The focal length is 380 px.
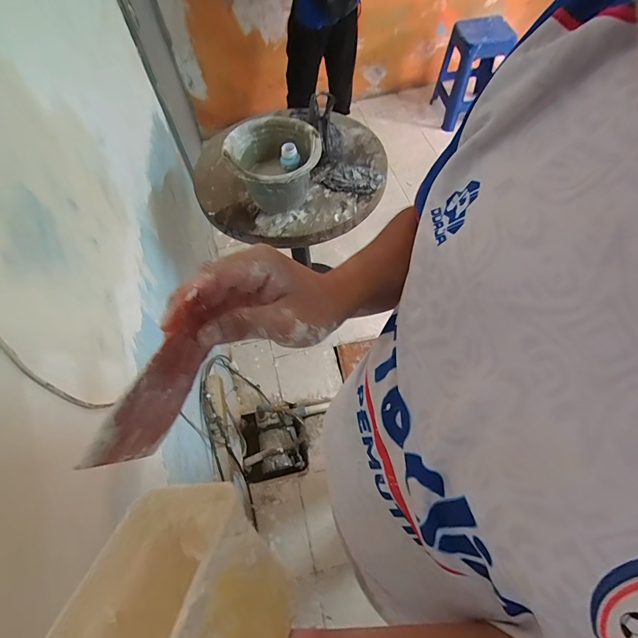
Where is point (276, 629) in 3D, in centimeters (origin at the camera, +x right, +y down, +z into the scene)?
(-3.4, 25.0, 30.5)

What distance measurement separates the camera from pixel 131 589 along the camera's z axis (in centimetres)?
29.2

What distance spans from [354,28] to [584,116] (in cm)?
226.7

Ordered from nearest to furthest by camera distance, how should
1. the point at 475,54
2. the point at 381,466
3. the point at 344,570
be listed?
the point at 381,466 → the point at 344,570 → the point at 475,54

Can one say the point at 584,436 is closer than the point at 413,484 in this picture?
Yes

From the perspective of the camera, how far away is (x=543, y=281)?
0.187 m

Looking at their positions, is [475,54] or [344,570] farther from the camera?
[475,54]

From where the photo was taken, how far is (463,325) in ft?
0.770

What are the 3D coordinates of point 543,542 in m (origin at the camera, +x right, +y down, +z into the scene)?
(0.106, 0.106, 0.179)

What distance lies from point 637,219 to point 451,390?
5.19 inches

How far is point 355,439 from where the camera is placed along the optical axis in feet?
1.165

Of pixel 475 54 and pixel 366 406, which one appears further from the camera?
pixel 475 54

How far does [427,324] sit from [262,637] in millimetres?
272

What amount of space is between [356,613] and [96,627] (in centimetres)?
108.2

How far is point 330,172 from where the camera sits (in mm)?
1123

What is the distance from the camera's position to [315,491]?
1367 mm

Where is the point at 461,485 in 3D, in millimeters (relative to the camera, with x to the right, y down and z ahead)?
(87, 102, 230)

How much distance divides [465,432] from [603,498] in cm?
7.7

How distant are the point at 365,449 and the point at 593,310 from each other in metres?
0.228

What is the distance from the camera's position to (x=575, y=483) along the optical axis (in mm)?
167

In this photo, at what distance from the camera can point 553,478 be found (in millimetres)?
175

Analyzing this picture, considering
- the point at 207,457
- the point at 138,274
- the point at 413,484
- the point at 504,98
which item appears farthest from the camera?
the point at 207,457

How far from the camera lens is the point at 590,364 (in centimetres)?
16.4
